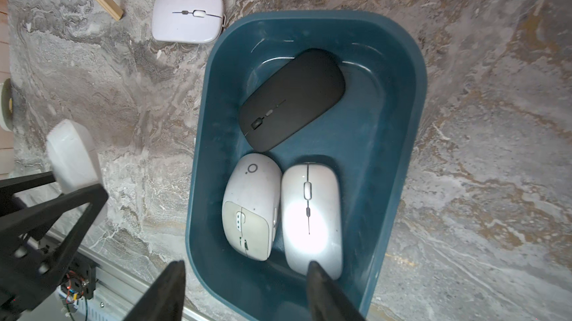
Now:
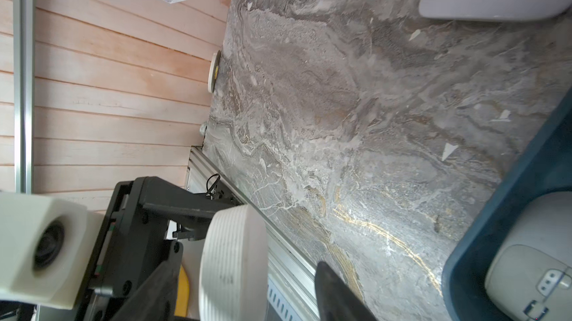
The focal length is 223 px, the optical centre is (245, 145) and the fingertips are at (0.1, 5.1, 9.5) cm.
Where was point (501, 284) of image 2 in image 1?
[229, 234]
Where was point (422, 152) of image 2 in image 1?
[184, 149]
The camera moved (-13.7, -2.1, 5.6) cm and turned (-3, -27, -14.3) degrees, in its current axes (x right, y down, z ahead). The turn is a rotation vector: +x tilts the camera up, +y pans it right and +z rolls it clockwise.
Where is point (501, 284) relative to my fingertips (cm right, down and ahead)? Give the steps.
Same point in image 1: (229, 234)
Lens distortion: small
With the camera's turn undone = (229, 234) rotated by (3, 27, 14.3) degrees = (315, 232)
Disparity in x = 315 − 501 = -186 px
Pixels from centre = 315 − 245 = 70 px
Depth = (focal length × move right − pixels from centre × move ahead) ÷ disparity = (223 × (-13.7) − 70 × 5.6) ÷ (-186) = (-3055.1 − 392) ÷ (-186) = -3447.1 ÷ (-186) = 18.5 cm
Right of the camera ≈ 21.2 cm
Down from the camera ≈ 10.8 cm
From the fingertips = (right, down, depth) − fingertips = (21.2, 10.8, 18.5) − (0.1, 5.1, 9.5) = (21.1, 5.7, 9.0) cm
Is that point where the fingertips would close? no
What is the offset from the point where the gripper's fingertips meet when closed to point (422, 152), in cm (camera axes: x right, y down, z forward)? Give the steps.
Same point in image 1: (184, 149)
Lens distortion: small
With the camera's turn undone = (184, 149) rotated by (3, 27, 14.3) degrees = (292, 135)
Disparity in x = 292 − 422 = -130 px
Pixels from centre = 292 − 245 = 47 px
Depth = (focal length × move right − pixels from centre × move ahead) ÷ disparity = (223 × (-13.7) − 47 × 5.6) ÷ (-130) = (-3055.1 − 263.2) ÷ (-130) = -3318.3 ÷ (-130) = 25.5 cm
Right of the camera = (x − centre x) × depth ÷ focal length = (422 − 245) × 25.5 ÷ 223 = 20.2 cm
Down from the camera = (y − centre y) × depth ÷ focal length = (152 − 145) × 25.5 ÷ 223 = 0.8 cm
From the fingertips = (right, down, depth) − fingertips = (20.2, 0.8, 25.5) − (0.1, 5.1, 9.5) = (20.1, -4.3, 16.0) cm
Is that point where the fingertips would close? no
